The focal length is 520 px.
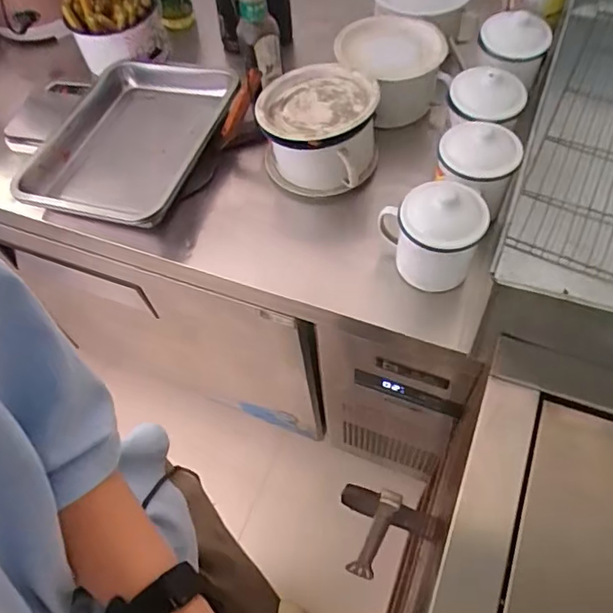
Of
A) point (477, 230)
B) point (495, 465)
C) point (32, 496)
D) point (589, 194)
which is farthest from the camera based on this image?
point (589, 194)

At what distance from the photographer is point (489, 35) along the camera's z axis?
2.787 feet

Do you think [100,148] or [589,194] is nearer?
[589,194]

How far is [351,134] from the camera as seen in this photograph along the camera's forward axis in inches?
28.19

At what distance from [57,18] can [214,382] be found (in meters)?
0.80

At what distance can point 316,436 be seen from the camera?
1.21 meters

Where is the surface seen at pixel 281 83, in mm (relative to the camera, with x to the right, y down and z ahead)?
(-39, -344, 806)

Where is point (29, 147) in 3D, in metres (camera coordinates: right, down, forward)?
(-0.471, -0.270, 0.887)

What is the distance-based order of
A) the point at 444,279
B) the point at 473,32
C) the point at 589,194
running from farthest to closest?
1. the point at 473,32
2. the point at 589,194
3. the point at 444,279

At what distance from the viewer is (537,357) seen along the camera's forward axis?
583 mm

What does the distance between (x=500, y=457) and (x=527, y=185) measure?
0.43 metres

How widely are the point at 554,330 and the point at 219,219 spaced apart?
495 millimetres

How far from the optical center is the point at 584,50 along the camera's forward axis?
96.7 cm

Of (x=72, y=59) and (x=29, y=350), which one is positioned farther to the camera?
(x=72, y=59)

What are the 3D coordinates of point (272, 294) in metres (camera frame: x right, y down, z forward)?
(-0.046, -0.017, 0.722)

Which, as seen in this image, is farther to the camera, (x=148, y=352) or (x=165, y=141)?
(x=148, y=352)

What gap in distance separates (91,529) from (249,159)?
663 millimetres

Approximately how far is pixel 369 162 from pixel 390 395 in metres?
0.37

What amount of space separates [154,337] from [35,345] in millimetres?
835

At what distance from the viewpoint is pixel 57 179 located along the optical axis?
2.728 ft

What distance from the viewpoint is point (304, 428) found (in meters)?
1.20

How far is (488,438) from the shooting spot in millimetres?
531

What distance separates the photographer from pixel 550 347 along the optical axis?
557 mm
